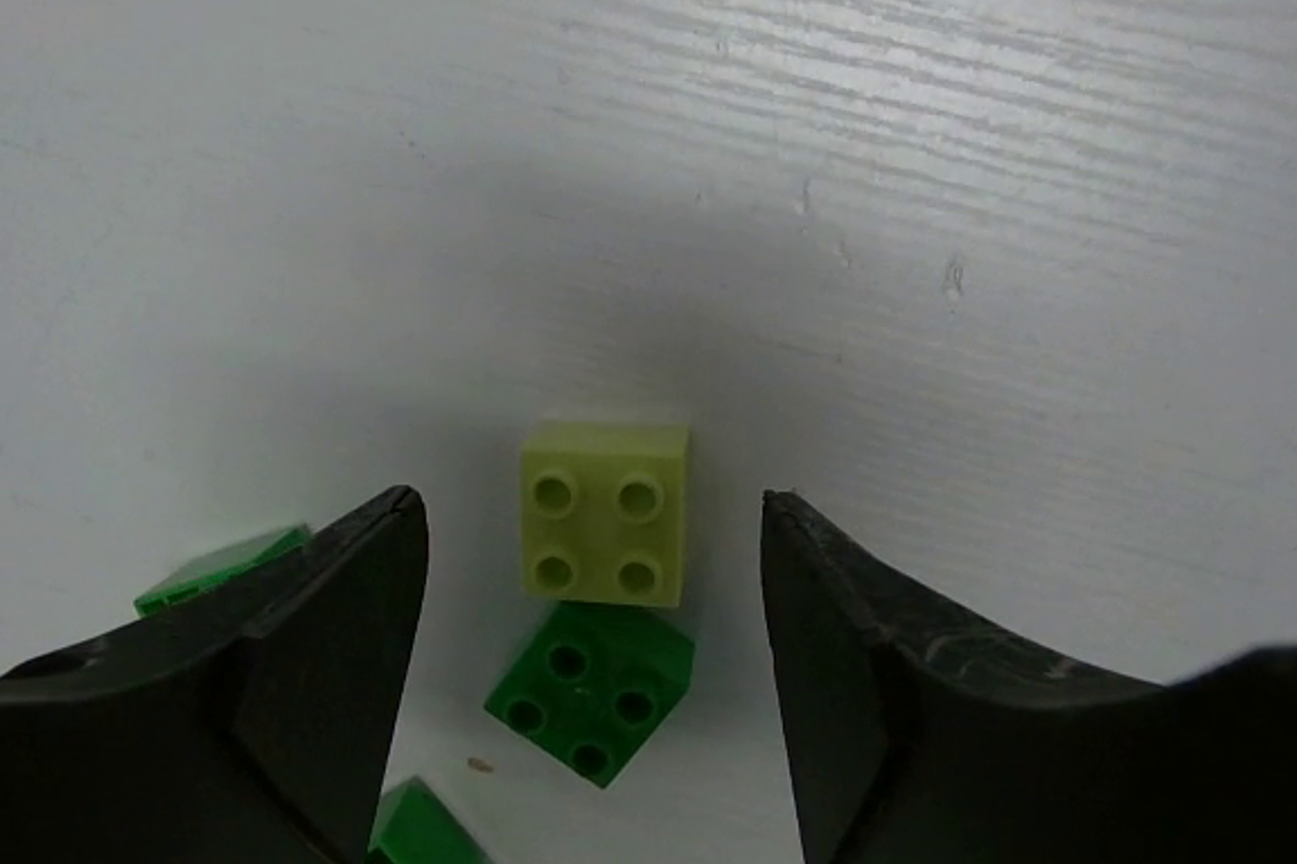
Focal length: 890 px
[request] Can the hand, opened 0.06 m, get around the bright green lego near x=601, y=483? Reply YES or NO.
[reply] YES
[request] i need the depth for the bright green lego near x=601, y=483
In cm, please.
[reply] 16.7 cm
